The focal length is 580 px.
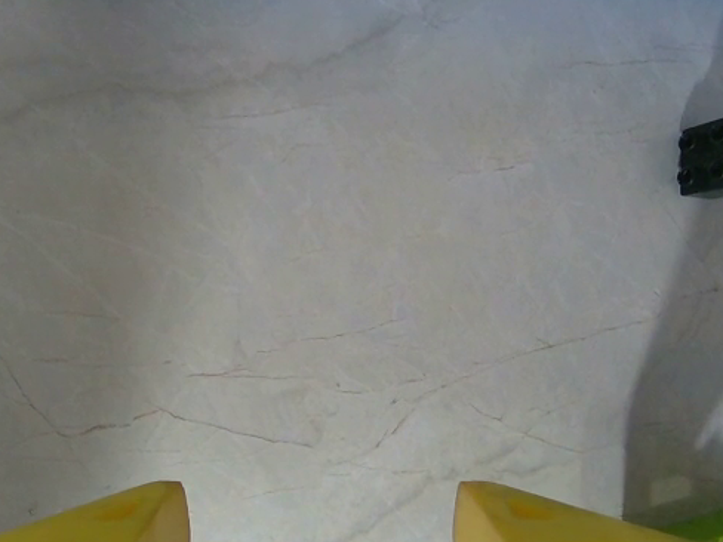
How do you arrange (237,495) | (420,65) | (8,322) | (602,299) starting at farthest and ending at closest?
(602,299), (420,65), (237,495), (8,322)

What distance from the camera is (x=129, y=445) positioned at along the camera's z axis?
203 millimetres

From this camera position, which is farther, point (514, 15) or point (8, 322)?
point (514, 15)

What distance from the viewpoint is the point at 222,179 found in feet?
0.716

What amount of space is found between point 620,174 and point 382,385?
0.148m

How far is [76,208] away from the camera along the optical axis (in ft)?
0.659

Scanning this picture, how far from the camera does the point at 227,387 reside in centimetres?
21.6

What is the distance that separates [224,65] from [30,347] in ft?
0.411

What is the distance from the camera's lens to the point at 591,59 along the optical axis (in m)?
0.274

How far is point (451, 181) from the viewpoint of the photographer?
249 millimetres

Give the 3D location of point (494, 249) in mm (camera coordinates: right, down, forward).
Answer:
(56, -9, 255)

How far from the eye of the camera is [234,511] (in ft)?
0.705

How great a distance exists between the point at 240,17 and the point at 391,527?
211 millimetres

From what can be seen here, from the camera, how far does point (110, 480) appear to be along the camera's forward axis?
201mm

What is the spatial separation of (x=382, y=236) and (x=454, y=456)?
97mm

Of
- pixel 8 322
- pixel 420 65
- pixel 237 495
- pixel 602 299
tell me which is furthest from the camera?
pixel 602 299

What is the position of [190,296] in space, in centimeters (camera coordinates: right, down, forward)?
(-6.4, 1.0, 21.3)

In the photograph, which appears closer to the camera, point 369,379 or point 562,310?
point 369,379

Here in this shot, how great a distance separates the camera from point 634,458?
27.5 centimetres

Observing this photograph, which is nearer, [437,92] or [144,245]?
[144,245]

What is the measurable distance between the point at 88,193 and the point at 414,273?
5.08 inches

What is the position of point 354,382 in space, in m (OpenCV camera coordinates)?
(-0.003, 0.045, 0.232)

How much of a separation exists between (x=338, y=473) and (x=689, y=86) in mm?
245
